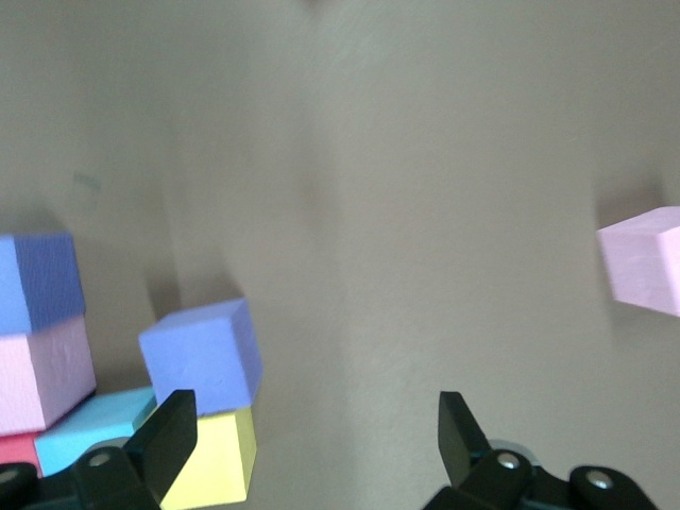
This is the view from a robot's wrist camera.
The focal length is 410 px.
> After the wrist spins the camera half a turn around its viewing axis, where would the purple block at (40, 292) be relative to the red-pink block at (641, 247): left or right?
Right.
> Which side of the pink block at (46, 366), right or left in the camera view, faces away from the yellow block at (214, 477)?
Left.
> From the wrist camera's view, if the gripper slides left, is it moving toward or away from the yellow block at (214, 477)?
Toward.
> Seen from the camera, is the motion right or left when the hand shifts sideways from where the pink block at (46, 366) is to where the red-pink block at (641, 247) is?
Right.
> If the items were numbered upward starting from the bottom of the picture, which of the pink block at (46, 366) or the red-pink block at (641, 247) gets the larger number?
The red-pink block.
